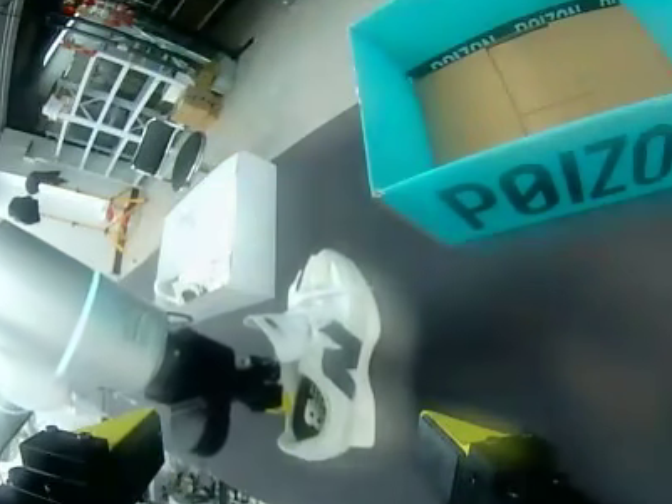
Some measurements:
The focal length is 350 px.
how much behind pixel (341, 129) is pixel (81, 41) 1.49 m
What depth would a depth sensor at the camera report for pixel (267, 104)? 2.55 m
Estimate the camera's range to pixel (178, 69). 2.86 m
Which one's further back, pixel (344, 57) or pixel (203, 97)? Pixel (203, 97)
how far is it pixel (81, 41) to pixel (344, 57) 2.34 m
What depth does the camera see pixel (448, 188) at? 0.30 m
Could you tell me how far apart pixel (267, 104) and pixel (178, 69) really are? 1.19 m
